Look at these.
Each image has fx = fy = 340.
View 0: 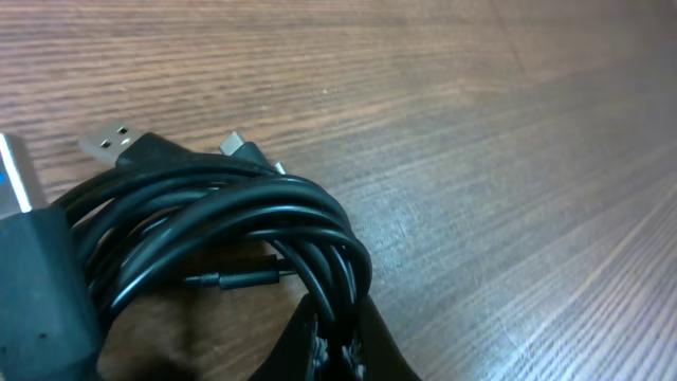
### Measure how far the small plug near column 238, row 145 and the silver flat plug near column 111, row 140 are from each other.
0.036m

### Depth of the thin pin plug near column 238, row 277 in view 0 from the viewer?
0.101m

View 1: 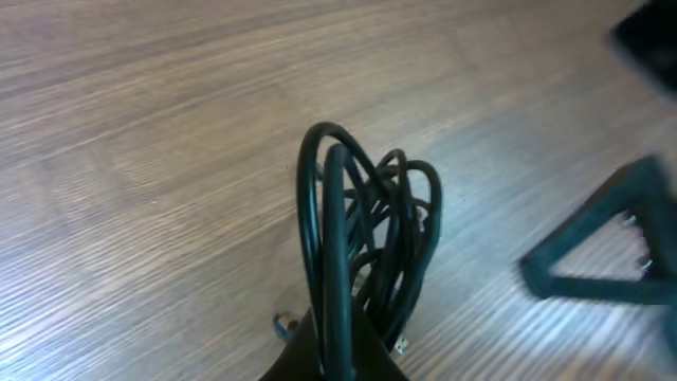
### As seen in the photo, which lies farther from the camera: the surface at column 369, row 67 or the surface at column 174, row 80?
the surface at column 369, row 67

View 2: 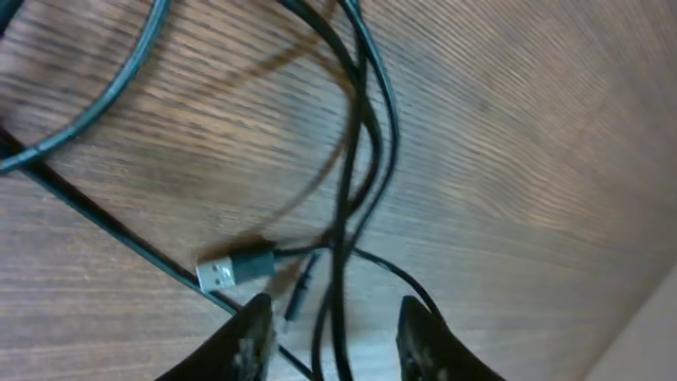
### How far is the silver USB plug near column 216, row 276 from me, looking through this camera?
0.132m

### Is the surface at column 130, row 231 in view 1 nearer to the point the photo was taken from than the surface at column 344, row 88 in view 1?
yes

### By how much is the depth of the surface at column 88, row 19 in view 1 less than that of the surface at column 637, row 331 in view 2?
0.278m

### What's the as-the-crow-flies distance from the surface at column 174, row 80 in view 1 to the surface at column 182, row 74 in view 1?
0.008m

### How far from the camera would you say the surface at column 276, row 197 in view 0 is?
0.081m

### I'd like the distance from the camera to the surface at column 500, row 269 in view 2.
0.246m

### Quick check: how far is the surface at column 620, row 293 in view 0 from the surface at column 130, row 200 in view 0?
0.262m

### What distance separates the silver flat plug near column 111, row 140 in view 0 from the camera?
0.099m

